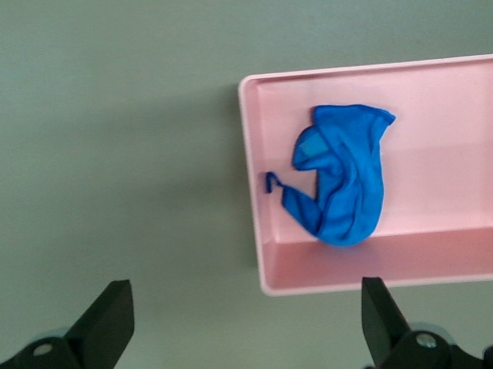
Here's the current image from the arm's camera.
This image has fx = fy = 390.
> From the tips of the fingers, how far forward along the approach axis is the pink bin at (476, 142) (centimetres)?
Estimated 32 cm.
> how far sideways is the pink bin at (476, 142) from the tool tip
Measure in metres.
Close to 0.27 m right.
